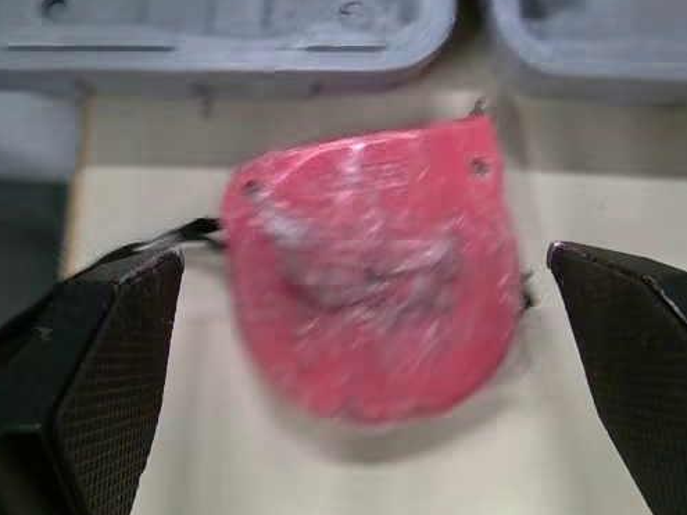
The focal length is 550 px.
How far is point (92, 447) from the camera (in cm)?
6.3
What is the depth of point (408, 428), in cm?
11.4
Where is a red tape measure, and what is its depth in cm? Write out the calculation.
Position in the image: (367, 279)
Opposite edges: (349, 137), (403, 421)
Apparent size = √((403 - 349)² + (421 - 137)²) = 289 px
Physical size ≈ 5.7 cm
Depth = focal length · physical size / apparent size = 550 · 5.7 / 289 = 10.8 cm
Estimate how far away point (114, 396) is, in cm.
6.9
